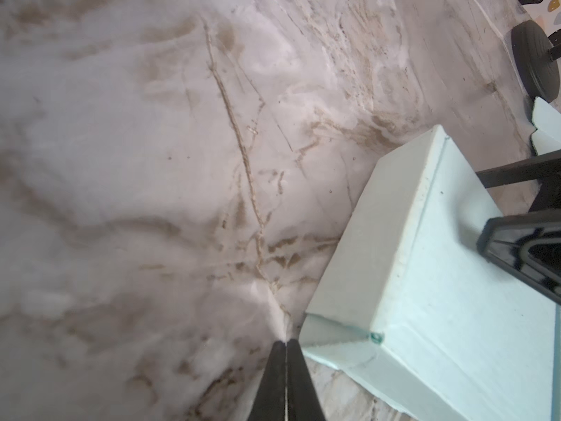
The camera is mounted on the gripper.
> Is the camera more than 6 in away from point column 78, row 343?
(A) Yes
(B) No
B
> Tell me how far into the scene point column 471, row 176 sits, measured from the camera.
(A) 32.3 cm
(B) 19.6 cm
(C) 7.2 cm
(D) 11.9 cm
D
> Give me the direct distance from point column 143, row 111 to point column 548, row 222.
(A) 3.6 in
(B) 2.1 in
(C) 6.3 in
C
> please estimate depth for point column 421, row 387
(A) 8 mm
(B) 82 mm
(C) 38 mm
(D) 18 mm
B
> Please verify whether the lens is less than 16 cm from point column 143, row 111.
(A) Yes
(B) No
A
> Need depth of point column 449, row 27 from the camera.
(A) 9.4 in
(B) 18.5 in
A
